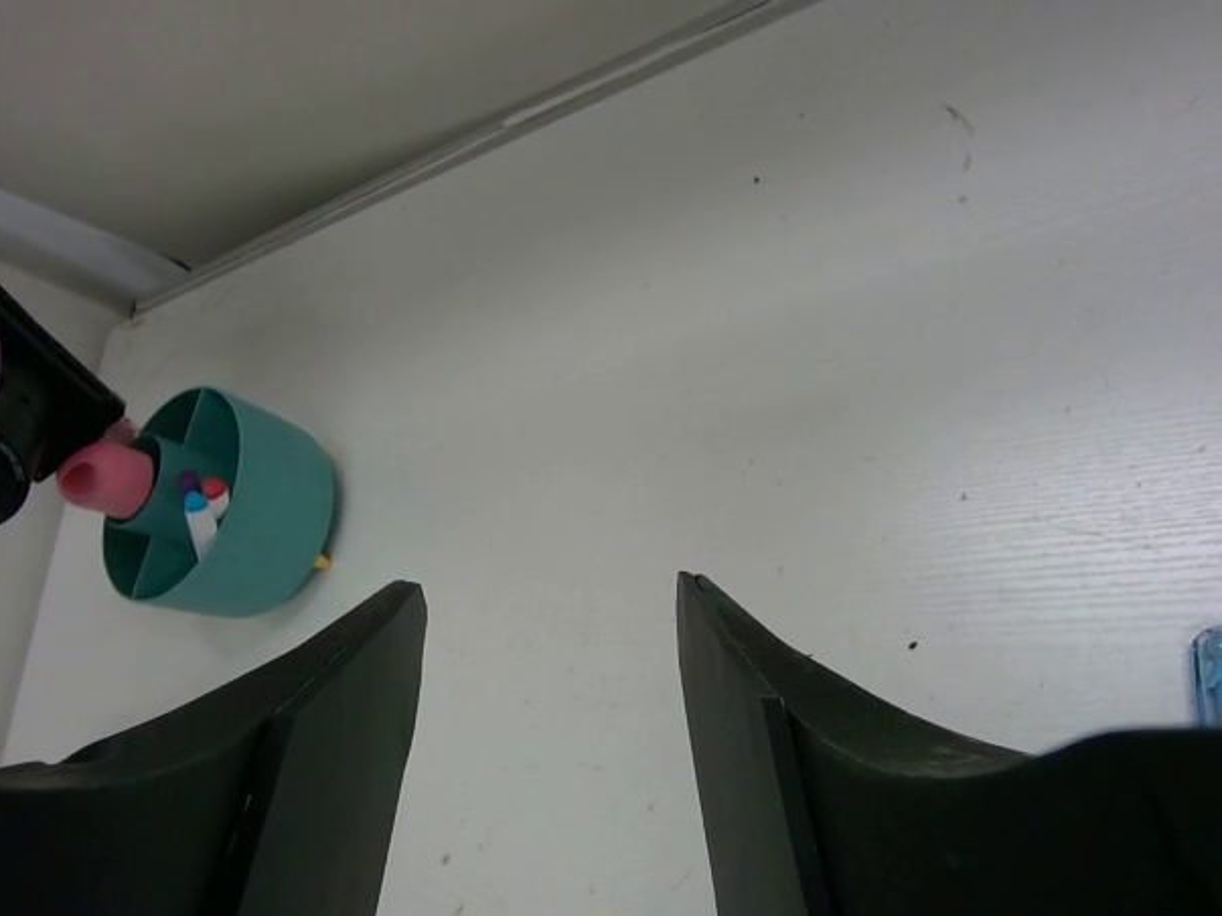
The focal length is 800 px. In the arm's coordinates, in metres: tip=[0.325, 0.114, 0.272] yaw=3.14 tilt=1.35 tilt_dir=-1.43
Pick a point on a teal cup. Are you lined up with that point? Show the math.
Teal cup: pixel (260, 507)
Going straight down, the gripper lands at: (876, 741)
Offset right in the picture ~ -0.327 m
Offset up in the picture ~ 0.156 m
Picture right, in the arm's axes = (cos(yaw), sin(yaw)) = (cos(3.14), sin(3.14)) = (-1.000, 0.002)
Picture up, in the arm's axes = (-sin(yaw), cos(yaw)) = (-0.002, -1.000)
Move = offset right * picture right + offset up * picture up = -0.327 * (-1.000, 0.002) + 0.156 * (-0.002, -1.000) = (0.327, -0.157) m
New position = tip + move = (0.325, 0.114) + (0.327, -0.157) = (0.652, -0.043) m
Length of the move = sqrt(0.327**2 + (-0.157)**2) = 0.363 m
Lined up (within 0.02 m)? 0.363 >= 0.02, so no
